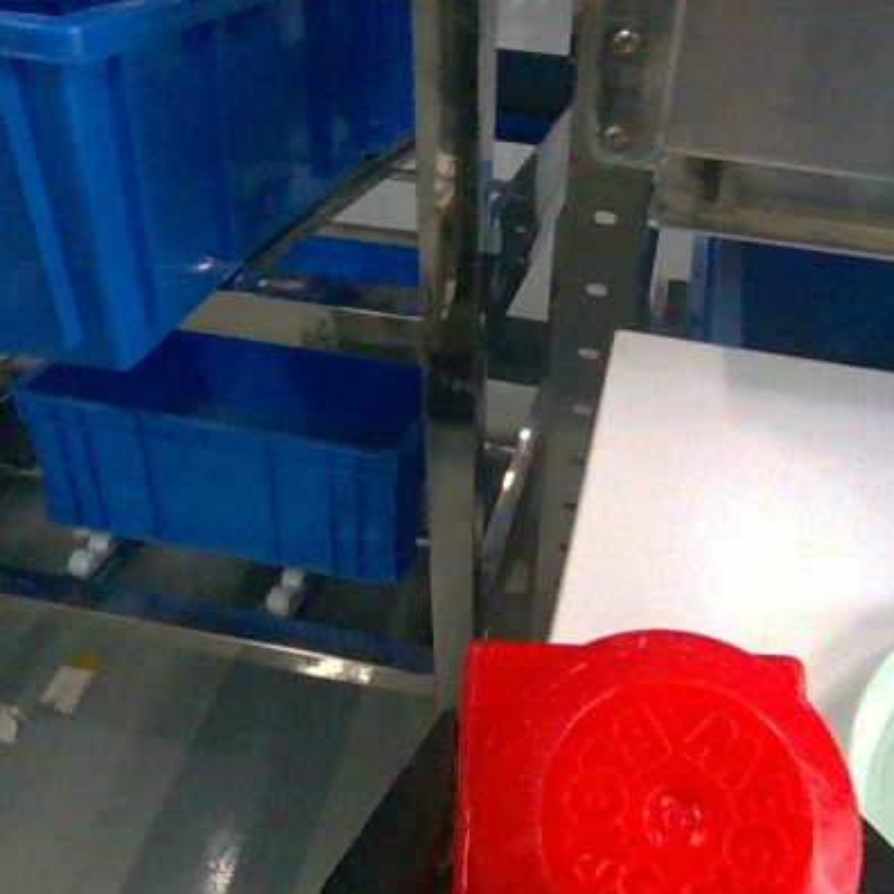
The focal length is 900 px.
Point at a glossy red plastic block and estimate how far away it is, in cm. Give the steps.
Location: (658, 827)
Endpoints: (457, 822), (861, 845)
Span in pixels = √((861 − 457)² + (845 − 822)²) = 405 px
Real span ≈ 3.1 cm
Distance = focal length × real span / span in pixels = 900 × 3.1 / 405 = 6.9 cm
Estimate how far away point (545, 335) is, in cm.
67.1
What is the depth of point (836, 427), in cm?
44.0
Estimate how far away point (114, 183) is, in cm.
43.3
